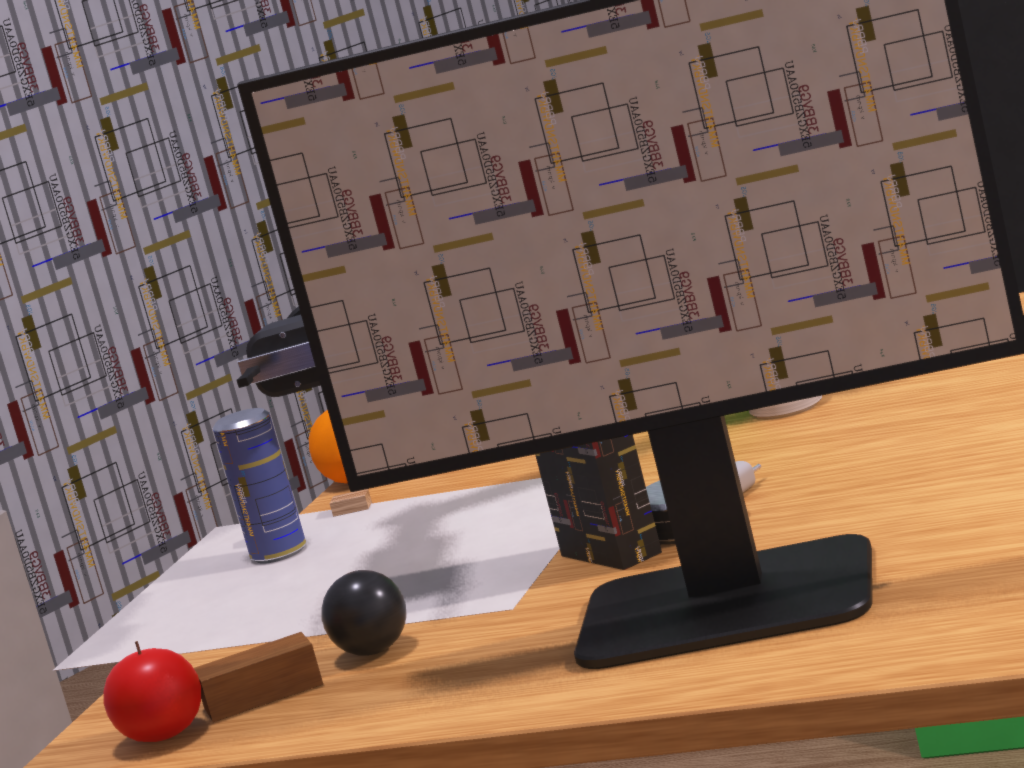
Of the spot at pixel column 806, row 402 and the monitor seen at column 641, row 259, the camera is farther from the spot at pixel column 806, row 402.
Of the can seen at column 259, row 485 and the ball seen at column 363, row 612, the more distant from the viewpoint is the can.
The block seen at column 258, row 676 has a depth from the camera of 1.96 metres.
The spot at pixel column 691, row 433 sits 1.89 metres from the camera.
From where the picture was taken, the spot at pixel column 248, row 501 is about 2.32 metres away.
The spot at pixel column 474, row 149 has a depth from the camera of 1.85 metres.
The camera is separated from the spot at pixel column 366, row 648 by 1.99 metres.
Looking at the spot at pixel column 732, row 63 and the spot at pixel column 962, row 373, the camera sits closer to the spot at pixel column 732, row 63.
